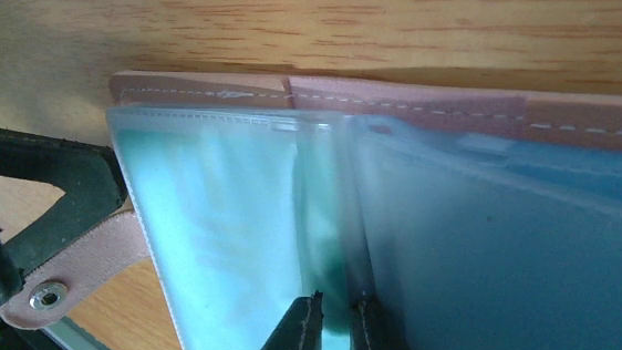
> Which direction must the snap at (48, 296) be moved, horizontally, to be centred in the photograph?
right
> In which horizontal direction in the image should the gripper be moved to increase its clearance from the pale pinkish-grey cover at (403, 102)?
left
> When the pale pinkish-grey cover at (403, 102) is moved to the snap at (48, 296), is the motion up or down in the image?
down
